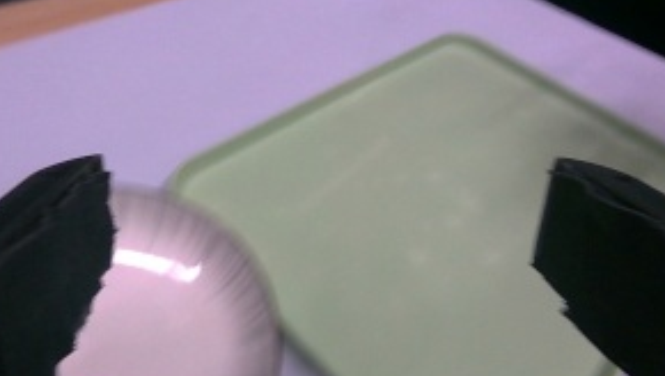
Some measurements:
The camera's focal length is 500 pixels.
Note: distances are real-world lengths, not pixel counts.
The direct distance between the point at (402, 225) and the point at (427, 182) works out to 51 millimeters.
The depth at the point at (106, 326) is 252 millimeters.
The point at (329, 267) lies at a distance from the point at (17, 104) of about 257 millimeters.
From the viewpoint of this photo, the point at (368, 269) is 314 millimeters away.
In this photo, of the point at (120, 310) and the point at (329, 267), the one closer to the camera is the point at (120, 310).
The distance between the lens and the point at (427, 182) is 380 millimeters.
The distance between the camera and the point at (17, 104) comes out to 341 millimeters.
The point at (402, 225) lies at roughly 345 millimeters from the camera.
